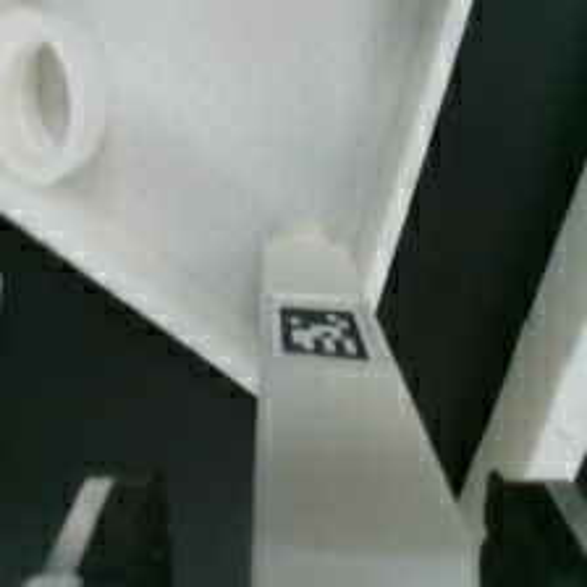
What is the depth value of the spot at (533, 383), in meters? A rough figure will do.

0.18

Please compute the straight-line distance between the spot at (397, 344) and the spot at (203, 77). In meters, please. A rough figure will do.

0.11

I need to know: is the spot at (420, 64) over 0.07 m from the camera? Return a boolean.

true

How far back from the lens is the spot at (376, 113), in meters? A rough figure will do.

0.17

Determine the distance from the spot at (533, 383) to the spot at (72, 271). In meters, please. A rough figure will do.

0.20

